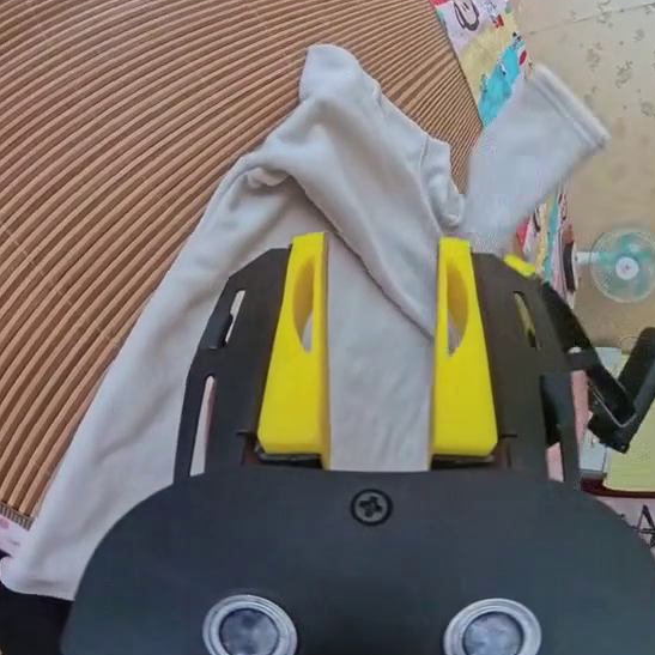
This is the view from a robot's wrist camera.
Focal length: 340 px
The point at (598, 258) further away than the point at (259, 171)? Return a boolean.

true

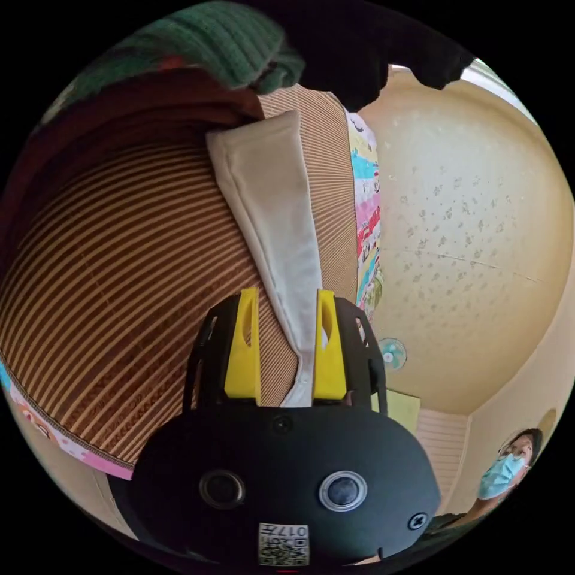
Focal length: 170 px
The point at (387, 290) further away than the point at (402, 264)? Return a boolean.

true

